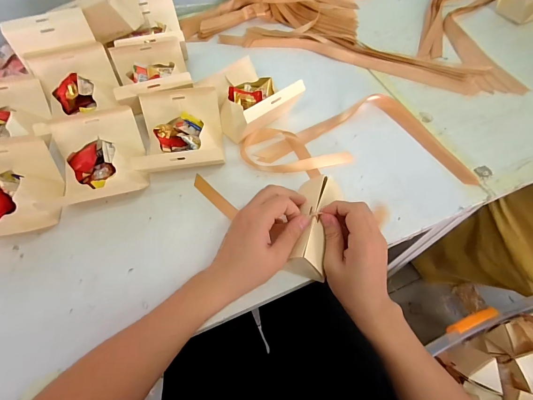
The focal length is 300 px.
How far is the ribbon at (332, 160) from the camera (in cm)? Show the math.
Endpoints: (242, 158), (469, 169)
True span ≈ 39.5 cm
Apparent span = √((469 − 242)² + (169 − 158)²) = 227 px
Depth = focal length × true span / apparent span = 300 × 39.5 / 227 = 52.2 cm
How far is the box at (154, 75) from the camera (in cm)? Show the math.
Endpoints: (113, 91), (190, 76)
True span ≈ 14.2 cm
Apparent span = √((190 − 113)² + (91 − 76)²) = 78 px
Depth = focal length × true span / apparent span = 300 × 14.2 / 78 = 54.6 cm
